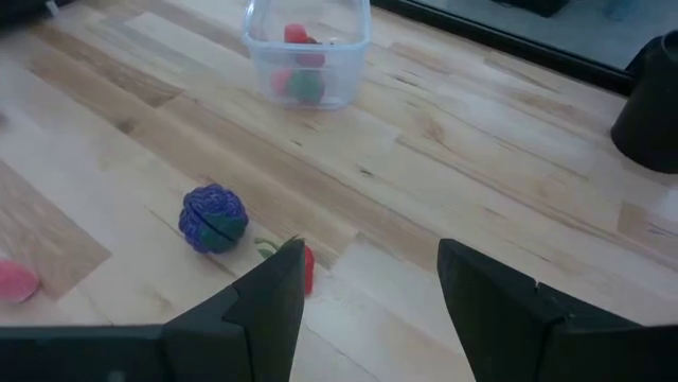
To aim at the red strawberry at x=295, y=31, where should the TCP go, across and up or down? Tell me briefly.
I'd say 68mm to the left and 94mm up.
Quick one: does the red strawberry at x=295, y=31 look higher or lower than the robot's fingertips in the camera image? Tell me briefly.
The red strawberry at x=295, y=31 is higher in the camera image.
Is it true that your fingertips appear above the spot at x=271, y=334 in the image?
Yes.
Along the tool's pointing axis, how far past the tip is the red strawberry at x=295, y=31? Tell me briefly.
379mm from the fingertips.
